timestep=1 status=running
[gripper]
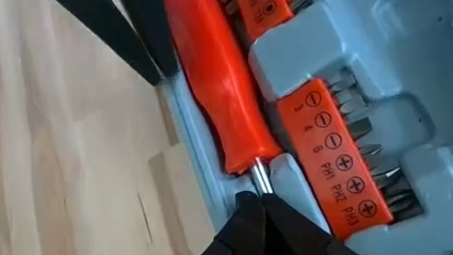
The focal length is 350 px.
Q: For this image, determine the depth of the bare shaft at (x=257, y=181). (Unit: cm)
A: ~11.2 cm
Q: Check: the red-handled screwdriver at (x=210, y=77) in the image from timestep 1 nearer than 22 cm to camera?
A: yes
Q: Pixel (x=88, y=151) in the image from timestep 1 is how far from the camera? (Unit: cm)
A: ~18.5 cm
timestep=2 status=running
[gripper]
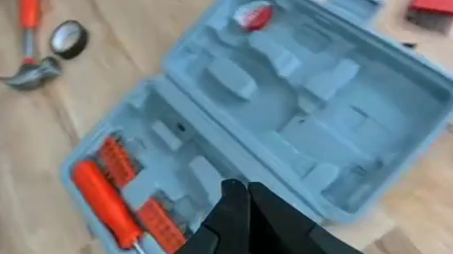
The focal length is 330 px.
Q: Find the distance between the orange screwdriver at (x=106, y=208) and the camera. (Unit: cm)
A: ~26.6 cm
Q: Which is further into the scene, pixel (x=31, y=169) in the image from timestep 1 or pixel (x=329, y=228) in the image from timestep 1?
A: pixel (x=31, y=169) in the image from timestep 1
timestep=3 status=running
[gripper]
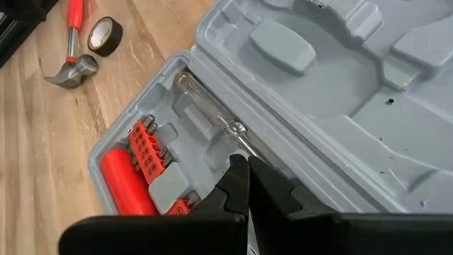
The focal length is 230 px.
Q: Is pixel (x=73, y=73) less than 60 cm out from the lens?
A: yes
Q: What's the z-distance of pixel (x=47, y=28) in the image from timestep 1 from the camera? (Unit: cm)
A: ~22.2 cm
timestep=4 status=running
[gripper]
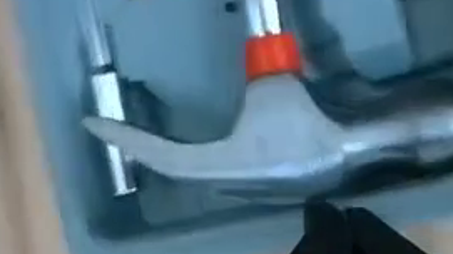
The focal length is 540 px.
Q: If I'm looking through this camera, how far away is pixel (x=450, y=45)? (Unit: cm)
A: ~11.3 cm
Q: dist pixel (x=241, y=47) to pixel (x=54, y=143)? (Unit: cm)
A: ~5.8 cm
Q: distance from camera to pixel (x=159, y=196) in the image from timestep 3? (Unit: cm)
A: ~16.1 cm
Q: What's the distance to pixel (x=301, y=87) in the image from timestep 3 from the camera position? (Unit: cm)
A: ~14.7 cm
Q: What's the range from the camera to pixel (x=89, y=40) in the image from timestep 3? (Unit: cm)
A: ~26.7 cm
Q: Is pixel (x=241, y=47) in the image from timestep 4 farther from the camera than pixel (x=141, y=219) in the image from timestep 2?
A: no
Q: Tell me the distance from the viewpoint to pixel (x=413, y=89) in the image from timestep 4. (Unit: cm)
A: ~11.6 cm
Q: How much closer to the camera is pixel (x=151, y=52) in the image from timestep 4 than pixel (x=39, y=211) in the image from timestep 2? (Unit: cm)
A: 16.4 cm
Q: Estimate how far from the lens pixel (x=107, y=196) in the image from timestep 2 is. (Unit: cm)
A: ~27.1 cm
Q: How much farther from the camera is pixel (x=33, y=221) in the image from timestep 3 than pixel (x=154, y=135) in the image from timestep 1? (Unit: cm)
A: 7.9 cm
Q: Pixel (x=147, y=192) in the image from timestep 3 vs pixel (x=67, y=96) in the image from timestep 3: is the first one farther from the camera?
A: no
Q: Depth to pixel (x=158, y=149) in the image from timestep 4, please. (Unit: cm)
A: ~13.5 cm
